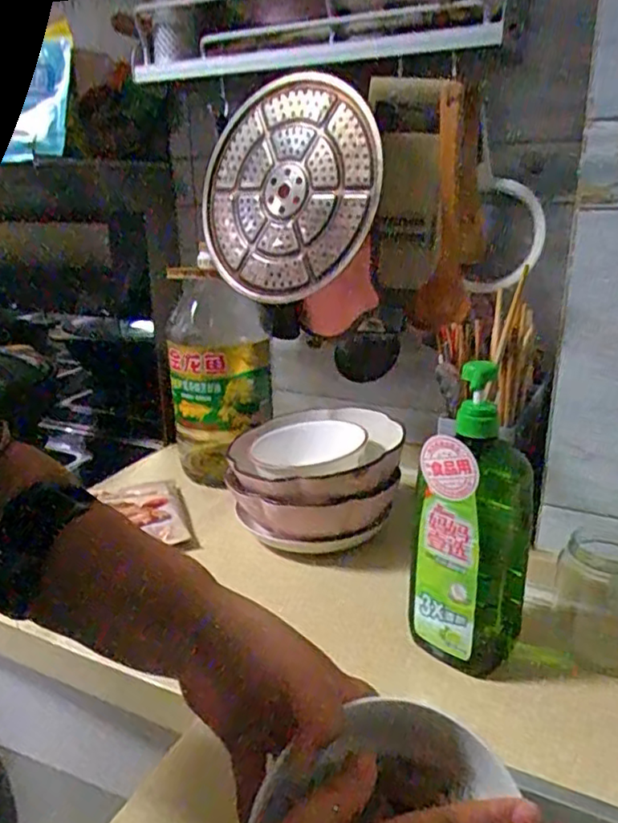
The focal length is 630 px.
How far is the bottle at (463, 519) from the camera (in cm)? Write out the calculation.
Edges: (485, 359), (461, 672)
Actual size: about 28.0 cm
Size in pixels = sqrt((485 - 461)^2 + (672 - 359)^2) = 314 px
Distance = focal length * actual size / size in pixels = 630 * 28.0 / 314 = 56.2 cm
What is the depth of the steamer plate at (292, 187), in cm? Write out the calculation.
Edges: (292, 73), (292, 303)
Actual size: about 28.0 cm
Size in pixels = 303 - 73 = 230 px
Distance = focal length * actual size / size in pixels = 630 * 28.0 / 230 = 76.7 cm
